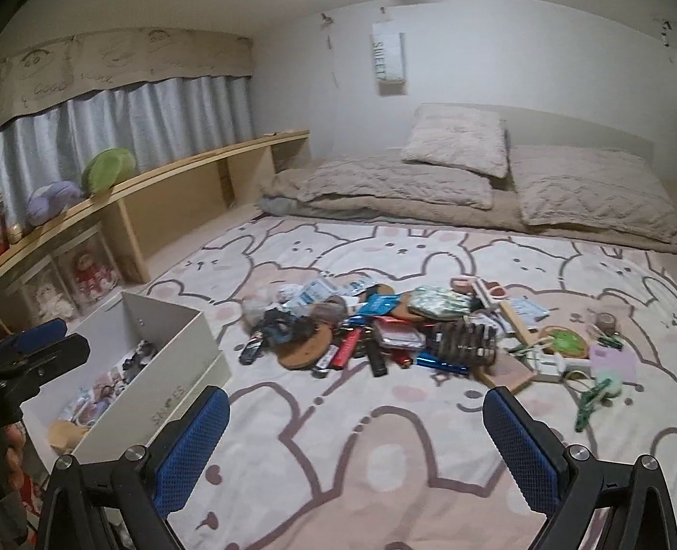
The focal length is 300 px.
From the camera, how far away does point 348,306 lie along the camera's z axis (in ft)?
1.830

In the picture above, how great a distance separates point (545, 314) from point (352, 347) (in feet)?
1.186

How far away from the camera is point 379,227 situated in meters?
0.903

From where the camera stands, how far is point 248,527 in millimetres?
217

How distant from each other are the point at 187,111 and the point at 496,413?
4.667 ft

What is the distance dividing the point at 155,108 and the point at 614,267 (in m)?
1.626

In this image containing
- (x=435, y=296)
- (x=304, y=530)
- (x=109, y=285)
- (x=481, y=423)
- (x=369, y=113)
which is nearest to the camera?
(x=304, y=530)

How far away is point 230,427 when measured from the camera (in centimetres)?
34.1

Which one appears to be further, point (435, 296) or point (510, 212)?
point (510, 212)

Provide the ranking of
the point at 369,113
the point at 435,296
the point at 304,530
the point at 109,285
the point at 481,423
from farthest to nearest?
the point at 369,113
the point at 109,285
the point at 435,296
the point at 481,423
the point at 304,530

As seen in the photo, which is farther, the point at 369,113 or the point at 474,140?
the point at 369,113

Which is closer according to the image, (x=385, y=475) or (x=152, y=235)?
(x=385, y=475)

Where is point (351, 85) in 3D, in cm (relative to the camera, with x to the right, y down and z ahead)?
(4.5, -88.9, 119.4)

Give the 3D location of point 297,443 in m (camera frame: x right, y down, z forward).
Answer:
(-0.053, 0.201, 0.317)

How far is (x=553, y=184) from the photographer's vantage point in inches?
29.69

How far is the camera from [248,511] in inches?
9.22

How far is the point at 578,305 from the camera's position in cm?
45.5

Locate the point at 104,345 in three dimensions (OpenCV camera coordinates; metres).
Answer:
(-0.449, 0.118, 0.431)

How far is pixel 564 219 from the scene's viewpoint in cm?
72.0

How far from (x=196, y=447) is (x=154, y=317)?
0.464 m

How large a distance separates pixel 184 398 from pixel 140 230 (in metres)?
0.825

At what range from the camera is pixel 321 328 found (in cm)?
48.4

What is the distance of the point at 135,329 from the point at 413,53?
1382mm
